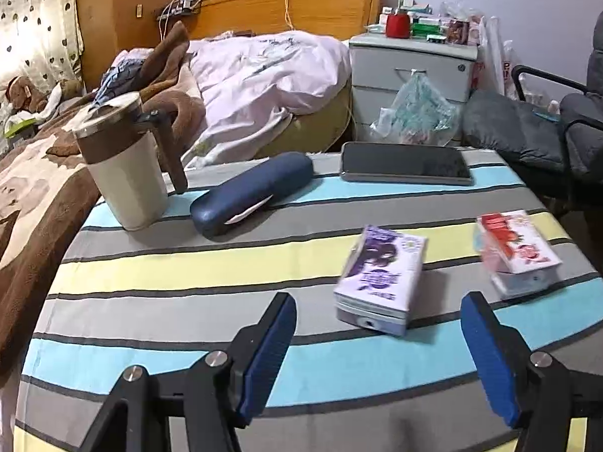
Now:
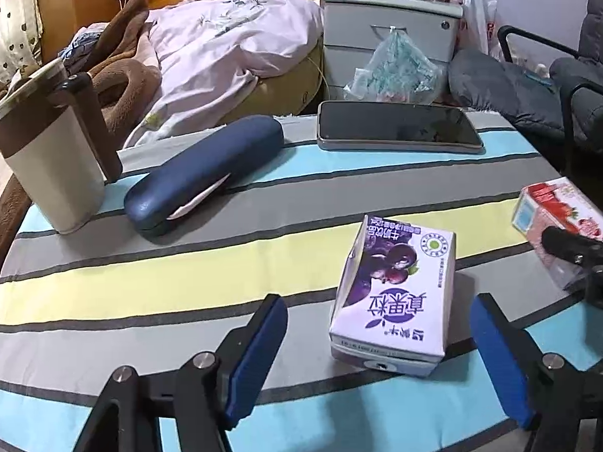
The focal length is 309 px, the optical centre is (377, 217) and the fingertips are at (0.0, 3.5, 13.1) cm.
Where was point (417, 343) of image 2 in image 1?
[390, 301]
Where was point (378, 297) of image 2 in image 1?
[368, 273]
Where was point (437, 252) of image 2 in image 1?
[412, 249]
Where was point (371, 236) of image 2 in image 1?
[368, 237]
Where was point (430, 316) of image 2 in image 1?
[401, 286]
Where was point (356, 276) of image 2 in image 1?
[356, 261]
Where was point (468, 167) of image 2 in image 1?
[457, 195]
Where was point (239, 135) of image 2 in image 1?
[279, 167]
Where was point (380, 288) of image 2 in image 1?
[370, 268]
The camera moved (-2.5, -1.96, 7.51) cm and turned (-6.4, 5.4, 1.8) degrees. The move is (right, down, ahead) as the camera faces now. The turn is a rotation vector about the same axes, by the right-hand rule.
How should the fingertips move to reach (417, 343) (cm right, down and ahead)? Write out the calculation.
Match in image 1: (390, 301)
Lens distortion: small
Without the rotation = (390, 301) rotated by (6.4, -5.4, -1.8) degrees = (363, 265)
Parallax in y = 265 - 343 = -78 px
Pixels from centre = 265 - 217 = 48 px
Depth = (focal length * move down - pixels from centre * move ahead) / parallax = (309 * (-1.96) - 48 * 7.51) / (-78) = (-605.64 - 360.48) / (-78) = -966.12 / (-78) = 12.4 cm
Right of the camera ~ 1.7 cm
Down from the camera ~ 5.4 cm
Offset = (right, down, depth) - fingertips = (1.7, 5.4, 12.4) - (0.0, 3.5, 13.1) = (1.7, 1.9, -0.7) cm
If I closed now, would that point be between the fingertips? maybe
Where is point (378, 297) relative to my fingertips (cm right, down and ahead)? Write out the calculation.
Match in image 1: (368, 273)
Lens distortion: small
Without the rotation = (368, 273) rotated by (6.4, -5.4, -1.8) degrees = (340, 239)
Parallax in y = 239 - 297 = -58 px
Pixels from centre = 239 - 217 = 22 px
Depth = (focal length * move down - pixels from centre * move ahead) / parallax = (309 * (-1.96) - 22 * 7.51) / (-58) = (-605.64 - 165.22) / (-58) = -770.86 / (-58) = 13.3 cm
Right of the camera = (x - centre x) * depth / focal length = (378 - 377) * 13.3 / 309 = 0.0 cm
Down from the camera = (y - centre y) * depth / focal length = (297 - 217) * 13.3 / 309 = 3.4 cm
Offset = (right, down, depth) - fingertips = (0.0, 3.4, 13.3) - (0.0, 3.5, 13.1) = (0.0, -0.1, 0.2) cm
If I closed now, would that point be between the fingertips? yes
